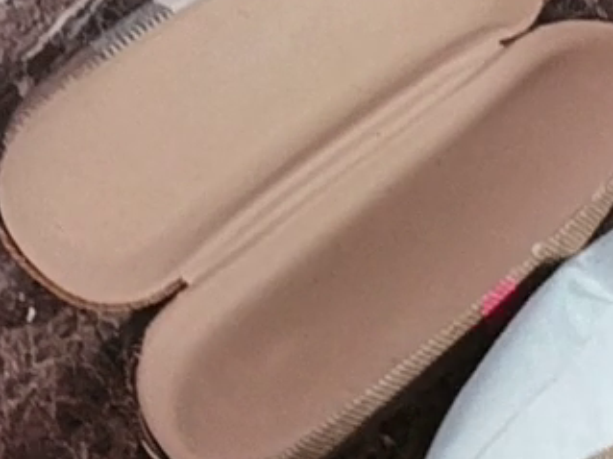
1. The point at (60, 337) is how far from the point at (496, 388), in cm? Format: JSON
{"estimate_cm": 11.0}
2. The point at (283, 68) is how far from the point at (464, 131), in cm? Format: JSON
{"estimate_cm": 5.1}
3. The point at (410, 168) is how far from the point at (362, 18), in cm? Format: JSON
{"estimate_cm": 4.0}
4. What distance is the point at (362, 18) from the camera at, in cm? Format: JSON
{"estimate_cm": 15.0}
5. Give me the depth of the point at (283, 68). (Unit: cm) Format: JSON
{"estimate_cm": 14.6}
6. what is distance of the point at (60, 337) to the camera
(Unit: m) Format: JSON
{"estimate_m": 0.160}
